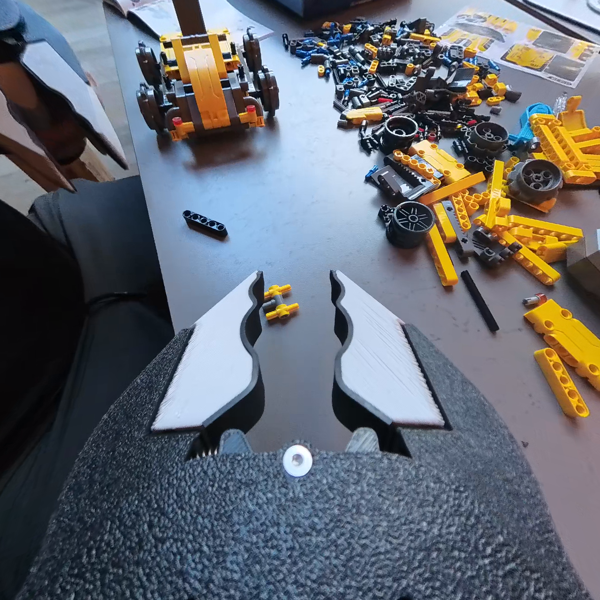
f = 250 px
From the lens, the black axle at pixel column 479, row 300 is about 17.6 cm away.
Measured from the camera, the closer of the point at column 286, row 109 and the black five-hole beam at pixel column 205, row 224 is the black five-hole beam at pixel column 205, row 224.
From the lens, the dark table at pixel column 292, row 194 is about 22.4 cm away.
The vector from the dark table at pixel column 292, row 194 to the black axle at pixel column 479, row 300 has a length of 16.9 cm.
Given the point at column 539, row 415 and the point at column 247, row 369, the farther one from the lens is the point at column 539, row 415.
Of the point at column 407, row 376 and the point at column 410, row 307, the one nearer the lens is the point at column 407, row 376.
The vector from the black five-hole beam at pixel column 205, row 224 to the point at column 333, row 237 has a length of 10.3 cm.
The Euclidean distance from the point at column 539, row 415 to the point at column 286, row 109 measures 34.4 cm.
